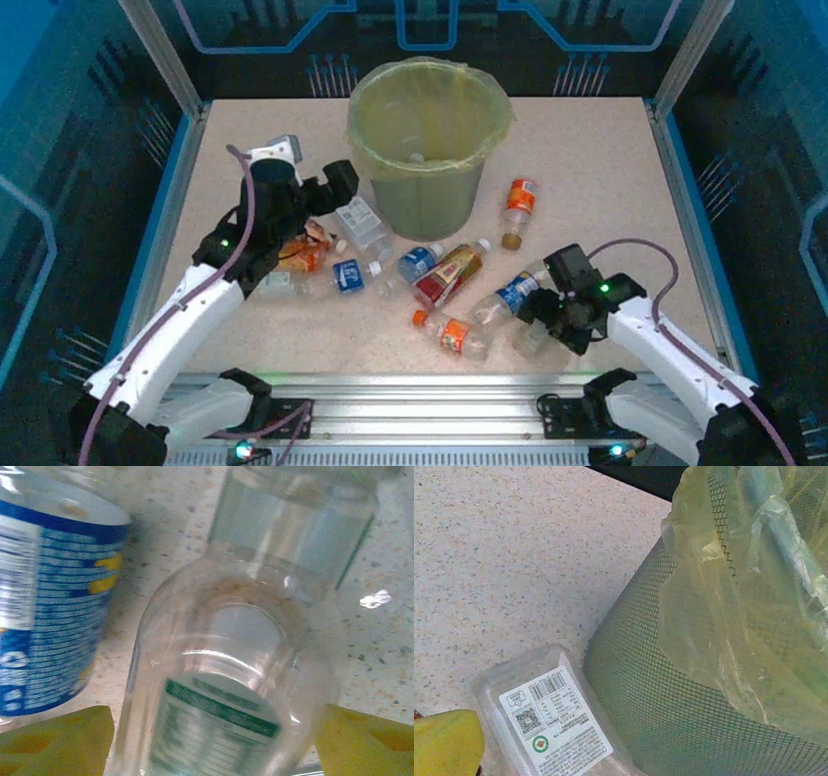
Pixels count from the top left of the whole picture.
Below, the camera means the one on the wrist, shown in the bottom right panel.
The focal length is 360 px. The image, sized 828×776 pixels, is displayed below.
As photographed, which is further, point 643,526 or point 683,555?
point 643,526

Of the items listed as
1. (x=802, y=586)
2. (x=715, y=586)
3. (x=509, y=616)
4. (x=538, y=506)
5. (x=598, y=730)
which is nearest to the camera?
(x=802, y=586)

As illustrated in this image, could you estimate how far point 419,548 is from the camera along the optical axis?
14.49 inches

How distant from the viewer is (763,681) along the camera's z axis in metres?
0.156

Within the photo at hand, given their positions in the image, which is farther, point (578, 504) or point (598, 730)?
point (578, 504)

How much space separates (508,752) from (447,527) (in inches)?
9.74

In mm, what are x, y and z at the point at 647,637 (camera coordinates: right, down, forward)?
(19, 11, 245)

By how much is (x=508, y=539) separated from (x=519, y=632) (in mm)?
117

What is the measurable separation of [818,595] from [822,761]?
119 mm

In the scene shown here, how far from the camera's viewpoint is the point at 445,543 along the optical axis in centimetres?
38.2

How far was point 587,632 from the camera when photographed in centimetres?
40.5

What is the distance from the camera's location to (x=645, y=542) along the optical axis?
0.510 metres

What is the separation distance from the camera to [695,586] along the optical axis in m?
0.167

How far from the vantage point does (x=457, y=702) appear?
0.323 metres

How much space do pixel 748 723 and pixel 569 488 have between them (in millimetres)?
409

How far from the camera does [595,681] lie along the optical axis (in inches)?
13.47

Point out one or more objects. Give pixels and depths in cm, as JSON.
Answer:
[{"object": "squarish white-label bottle", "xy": [556, 733], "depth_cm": 29.5}]

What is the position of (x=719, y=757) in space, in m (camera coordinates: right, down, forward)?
(0.067, 0.092, 0.242)
